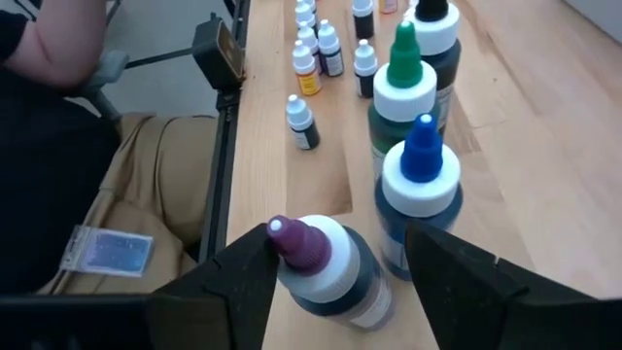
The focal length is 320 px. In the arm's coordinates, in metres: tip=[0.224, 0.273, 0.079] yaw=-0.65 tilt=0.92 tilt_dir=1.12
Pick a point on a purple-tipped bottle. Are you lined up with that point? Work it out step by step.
Purple-tipped bottle: at (326, 267)
Spot straight below the gripper: (343, 232)
Gap right in the picture ≈ -0.006 m
Gap up in the picture ≈ -0.012 m
Picture right, in the arm's axes = (cos(yaw), sin(yaw)) = (cos(-0.65), sin(-0.65)) = (0.796, -0.605)
Picture up, in the arm's axes = (-sin(yaw), cos(yaw)) = (0.605, 0.796)
Move = gap right × picture right + gap up × picture up = -0.006 × (0.796, -0.605) + (-0.012) × (0.605, 0.796) = (-0.012, -0.006) m
New position = tip + move = (0.224, 0.273) + (-0.012, -0.006) = (0.212, 0.267) m
Length of the move = √((-0.012)² + (-0.006)²) = 0.013 m
Lined up (within 0.02 m)? 0.013 < 0.02, so yes
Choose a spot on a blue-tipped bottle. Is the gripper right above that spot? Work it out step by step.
Blue-tipped bottle: at (418, 210)
Spot straight below the gripper: (343, 232)
Gap right in the picture ≈ 0.027 m
Gap up in the picture ≈ 0.012 m
Picture right, in the arm's axes = (cos(yaw), sin(yaw)) = (cos(-0.65), sin(-0.65)) = (0.796, -0.605)
Picture up, in the arm's axes = (-sin(yaw), cos(yaw)) = (0.605, 0.796)
Move = gap right × picture right + gap up × picture up = 0.027 × (0.796, -0.605) + 0.012 × (0.605, 0.796) = (0.029, -0.007) m
New position = tip + move = (0.224, 0.273) + (0.029, -0.007) = (0.253, 0.266) m
Length of the move = √(0.029² + (-0.007)²) = 0.030 m
Lined up (within 0.02 m)? 0.030 ≥ 0.02, so no
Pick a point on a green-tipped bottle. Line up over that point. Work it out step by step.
Green-tipped bottle: at (403, 92)
Spot straight below the gripper: (343, 232)
Gap right in the picture ≈ 0.029 m
Gap up in the picture ≈ 0.060 m
Picture right, in the arm's axes = (cos(yaw), sin(yaw)) = (cos(-0.65), sin(-0.65)) = (0.796, -0.605)
Picture up, in the arm's axes = (-sin(yaw), cos(yaw)) = (0.605, 0.796)
Move = gap right × picture right + gap up × picture up = 0.029 × (0.796, -0.605) + 0.060 × (0.605, 0.796) = (0.059, 0.030) m
New position = tip + move = (0.224, 0.273) + (0.059, 0.030) = (0.283, 0.303) m
Length of the move = √(0.059² + 0.030²) = 0.066 m
Already lined up (within 0.02 m)? 0.066 ≥ 0.02, so no
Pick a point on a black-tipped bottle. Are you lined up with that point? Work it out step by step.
Black-tipped bottle: at (434, 28)
Spot straight below the gripper: (343, 232)
Gap right in the picture ≈ 0.049 m
Gap up in the picture ≈ 0.100 m
Picture right, in the arm's axes = (cos(yaw), sin(yaw)) = (cos(-0.65), sin(-0.65)) = (0.796, -0.605)
Picture up, in the arm's axes = (-sin(yaw), cos(yaw)) = (0.605, 0.796)
Move = gap right × picture right + gap up × picture up = 0.049 × (0.796, -0.605) + 0.100 × (0.605, 0.796) = (0.100, 0.050) m
New position = tip + move = (0.224, 0.273) + (0.100, 0.050) = (0.324, 0.323) m
Length of the move = √(0.100² + 0.050²) = 0.112 m
Lined up (within 0.02 m)? 0.112 ≥ 0.02, so no
